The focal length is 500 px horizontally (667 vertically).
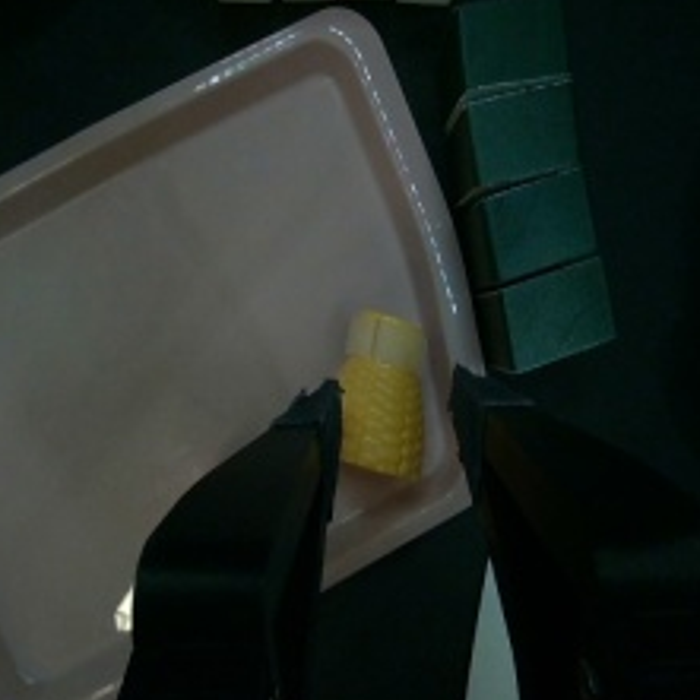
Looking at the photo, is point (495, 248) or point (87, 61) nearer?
point (495, 248)

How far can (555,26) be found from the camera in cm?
14.9

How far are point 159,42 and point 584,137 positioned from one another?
6.50 inches

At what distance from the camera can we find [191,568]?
7.3cm

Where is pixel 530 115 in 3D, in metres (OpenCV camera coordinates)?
(0.057, -0.055, 0.152)

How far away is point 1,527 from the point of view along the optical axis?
0.193 m

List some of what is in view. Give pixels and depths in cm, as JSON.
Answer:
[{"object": "table", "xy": [647, 93], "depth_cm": 18.7}, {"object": "pink tray", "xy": [188, 283], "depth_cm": 18.9}]

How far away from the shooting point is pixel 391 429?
0.165 m

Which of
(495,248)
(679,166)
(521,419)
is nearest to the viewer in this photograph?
(521,419)

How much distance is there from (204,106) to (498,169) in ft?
0.349

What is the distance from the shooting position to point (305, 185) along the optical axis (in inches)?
7.37

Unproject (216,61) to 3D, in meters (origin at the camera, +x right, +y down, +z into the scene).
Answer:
(-0.050, -0.082, 0.187)

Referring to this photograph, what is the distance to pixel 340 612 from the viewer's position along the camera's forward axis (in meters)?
0.197

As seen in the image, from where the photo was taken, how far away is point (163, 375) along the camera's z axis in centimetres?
19.1

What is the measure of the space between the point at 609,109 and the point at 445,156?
67 millimetres

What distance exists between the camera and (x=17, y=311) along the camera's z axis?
19.0cm

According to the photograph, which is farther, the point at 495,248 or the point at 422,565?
the point at 422,565

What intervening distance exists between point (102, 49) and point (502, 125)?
0.149 metres
